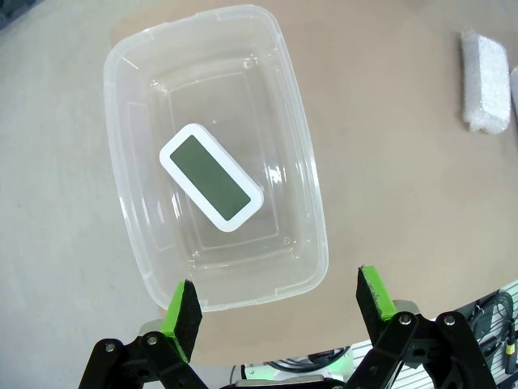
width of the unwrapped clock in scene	72 mm
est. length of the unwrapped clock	138 mm
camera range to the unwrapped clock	351 mm
